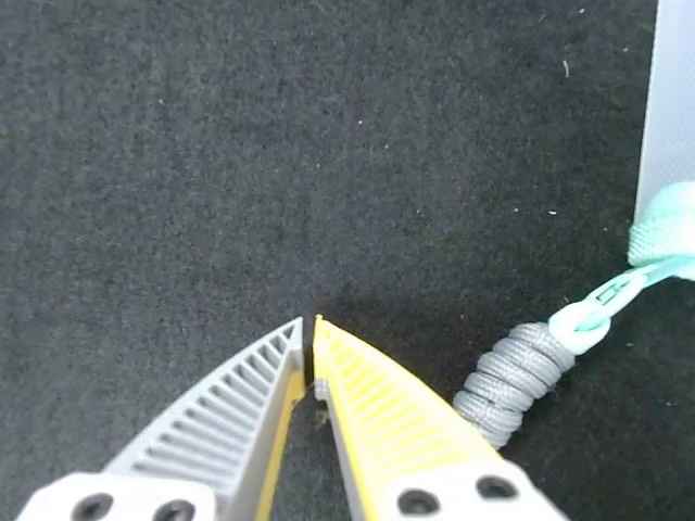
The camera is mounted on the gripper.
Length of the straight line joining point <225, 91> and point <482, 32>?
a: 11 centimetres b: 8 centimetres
b
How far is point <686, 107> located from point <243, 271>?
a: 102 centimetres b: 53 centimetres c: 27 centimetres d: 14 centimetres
d
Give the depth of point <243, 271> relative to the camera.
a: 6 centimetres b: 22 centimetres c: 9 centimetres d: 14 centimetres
d
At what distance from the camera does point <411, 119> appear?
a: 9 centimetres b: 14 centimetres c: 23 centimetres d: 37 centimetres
b
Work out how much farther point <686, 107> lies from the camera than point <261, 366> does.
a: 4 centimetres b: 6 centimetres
a
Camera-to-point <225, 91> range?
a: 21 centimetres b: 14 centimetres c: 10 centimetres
b
